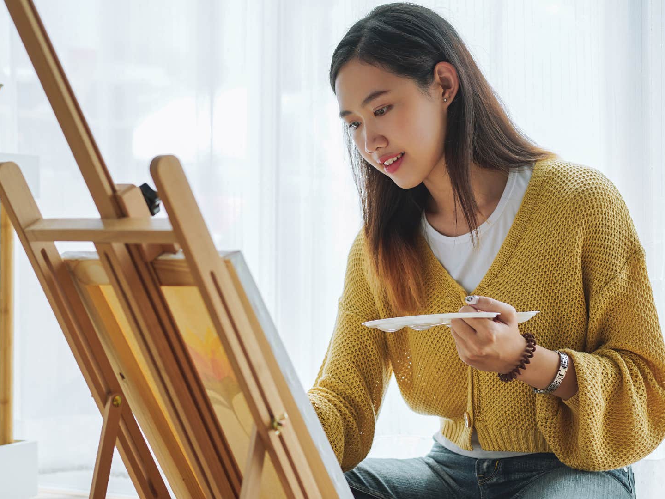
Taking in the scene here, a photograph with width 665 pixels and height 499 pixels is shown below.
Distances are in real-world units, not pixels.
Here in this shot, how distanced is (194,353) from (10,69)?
1.95 m

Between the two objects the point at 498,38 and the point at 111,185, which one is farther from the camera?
the point at 498,38

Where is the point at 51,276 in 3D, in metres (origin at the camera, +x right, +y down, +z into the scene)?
(-0.33, 0.03, 0.88)

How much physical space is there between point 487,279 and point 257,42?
4.04ft

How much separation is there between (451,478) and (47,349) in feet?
5.18

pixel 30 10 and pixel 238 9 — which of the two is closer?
pixel 30 10

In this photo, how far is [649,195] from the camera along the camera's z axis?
6.32 feet

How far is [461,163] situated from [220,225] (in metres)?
1.09

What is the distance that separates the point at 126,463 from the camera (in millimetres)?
1010

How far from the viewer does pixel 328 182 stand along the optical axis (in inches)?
85.8

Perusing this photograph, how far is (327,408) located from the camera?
1.32 m

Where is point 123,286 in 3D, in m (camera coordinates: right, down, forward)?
(-0.22, 0.04, 0.79)

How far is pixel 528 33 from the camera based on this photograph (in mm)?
1999

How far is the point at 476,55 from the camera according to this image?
6.60 feet

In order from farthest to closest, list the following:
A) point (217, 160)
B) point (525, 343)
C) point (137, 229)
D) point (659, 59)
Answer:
1. point (217, 160)
2. point (659, 59)
3. point (525, 343)
4. point (137, 229)

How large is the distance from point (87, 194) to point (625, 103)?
1.64 m

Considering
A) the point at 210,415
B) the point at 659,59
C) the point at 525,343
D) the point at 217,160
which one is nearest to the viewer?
the point at 210,415

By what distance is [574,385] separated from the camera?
1.19m

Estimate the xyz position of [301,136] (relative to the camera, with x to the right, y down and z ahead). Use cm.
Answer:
(-9, -33, 219)

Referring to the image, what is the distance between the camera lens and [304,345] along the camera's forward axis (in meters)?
2.24

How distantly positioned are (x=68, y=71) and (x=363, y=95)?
1.42 m

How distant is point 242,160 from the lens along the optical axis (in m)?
2.26

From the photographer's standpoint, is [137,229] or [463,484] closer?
[137,229]
